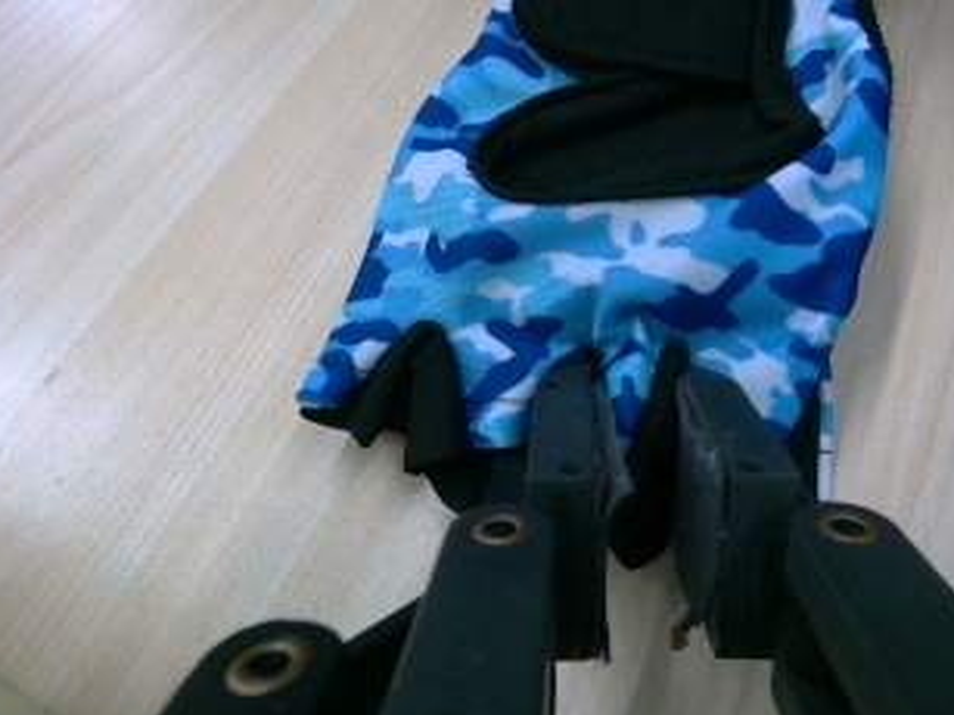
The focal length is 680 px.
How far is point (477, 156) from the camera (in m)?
0.103
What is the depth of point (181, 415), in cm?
13.8
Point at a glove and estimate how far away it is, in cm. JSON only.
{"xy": [629, 209], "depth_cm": 9.7}
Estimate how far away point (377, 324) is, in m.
0.098
